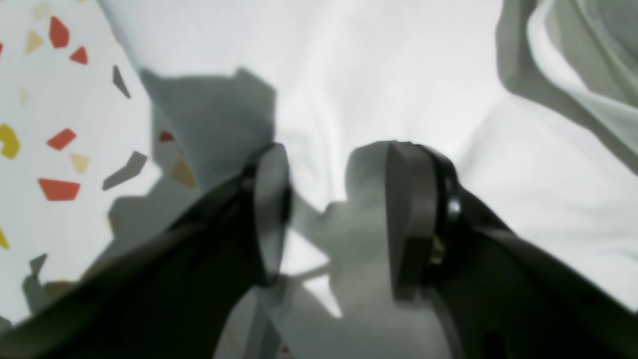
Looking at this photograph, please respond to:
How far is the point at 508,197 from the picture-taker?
0.12m

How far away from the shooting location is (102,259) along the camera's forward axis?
136 mm

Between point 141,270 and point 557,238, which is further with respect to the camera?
point 557,238

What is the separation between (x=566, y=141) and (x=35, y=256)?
8.40 inches

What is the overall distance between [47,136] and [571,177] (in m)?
0.20

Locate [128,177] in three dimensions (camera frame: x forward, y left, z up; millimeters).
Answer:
(136, 74, 1)

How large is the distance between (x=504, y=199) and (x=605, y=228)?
0.04m

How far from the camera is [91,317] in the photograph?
2.07 inches

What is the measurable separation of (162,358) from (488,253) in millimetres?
69

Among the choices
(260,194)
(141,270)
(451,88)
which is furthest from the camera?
(451,88)

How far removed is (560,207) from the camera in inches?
4.61

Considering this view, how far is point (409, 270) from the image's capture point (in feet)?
0.28

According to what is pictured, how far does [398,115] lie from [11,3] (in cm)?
15.6

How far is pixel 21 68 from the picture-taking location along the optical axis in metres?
0.14

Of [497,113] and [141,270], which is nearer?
[141,270]

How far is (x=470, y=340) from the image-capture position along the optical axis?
0.251 ft

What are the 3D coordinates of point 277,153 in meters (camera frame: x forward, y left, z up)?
(0.112, 0.013, 0.008)

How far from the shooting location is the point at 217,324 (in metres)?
0.08

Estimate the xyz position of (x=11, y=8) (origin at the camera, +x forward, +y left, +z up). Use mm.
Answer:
(139, 118, 66)

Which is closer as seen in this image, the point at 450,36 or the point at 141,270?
the point at 141,270

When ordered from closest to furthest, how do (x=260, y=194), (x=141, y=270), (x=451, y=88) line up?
(x=141, y=270) < (x=260, y=194) < (x=451, y=88)

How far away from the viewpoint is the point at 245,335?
13.0 cm
